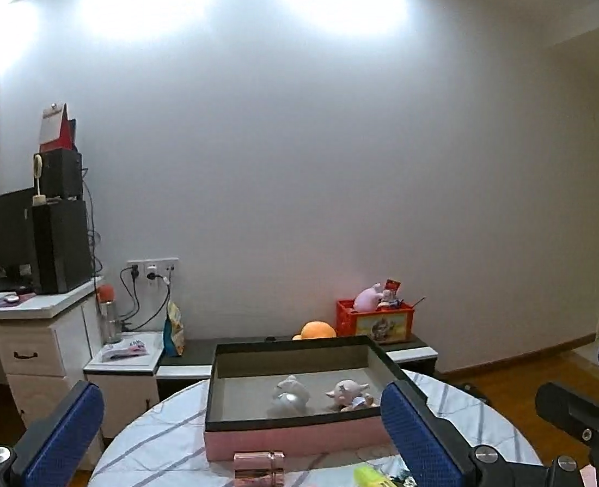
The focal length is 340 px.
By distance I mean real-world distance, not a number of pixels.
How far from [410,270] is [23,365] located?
1762 mm

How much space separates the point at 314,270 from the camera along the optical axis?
155.1cm

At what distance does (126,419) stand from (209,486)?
3.508ft

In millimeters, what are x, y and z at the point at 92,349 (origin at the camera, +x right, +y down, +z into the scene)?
(-833, 420, 1127)

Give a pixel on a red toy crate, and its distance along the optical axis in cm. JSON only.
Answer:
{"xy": [376, 323], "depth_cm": 140.2}

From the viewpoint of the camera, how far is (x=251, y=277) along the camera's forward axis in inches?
58.83

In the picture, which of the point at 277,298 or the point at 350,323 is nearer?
the point at 350,323

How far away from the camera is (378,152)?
1.57 metres

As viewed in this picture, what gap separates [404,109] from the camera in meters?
1.59

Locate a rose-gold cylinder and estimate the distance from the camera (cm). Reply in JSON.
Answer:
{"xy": [260, 470], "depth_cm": 27.8}

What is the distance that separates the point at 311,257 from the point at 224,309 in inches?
18.18

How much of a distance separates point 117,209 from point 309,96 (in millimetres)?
1027

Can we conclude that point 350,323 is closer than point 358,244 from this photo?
Yes

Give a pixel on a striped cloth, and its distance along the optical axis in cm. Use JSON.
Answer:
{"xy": [160, 478], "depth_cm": 27.4}

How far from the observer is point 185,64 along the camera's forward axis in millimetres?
1353

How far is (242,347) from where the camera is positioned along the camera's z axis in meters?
0.55

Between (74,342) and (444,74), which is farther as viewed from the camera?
(444,74)

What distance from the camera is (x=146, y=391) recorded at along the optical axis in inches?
41.83

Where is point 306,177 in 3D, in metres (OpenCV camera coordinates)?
(0.036, -0.300, 1.507)

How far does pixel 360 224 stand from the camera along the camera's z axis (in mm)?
1580
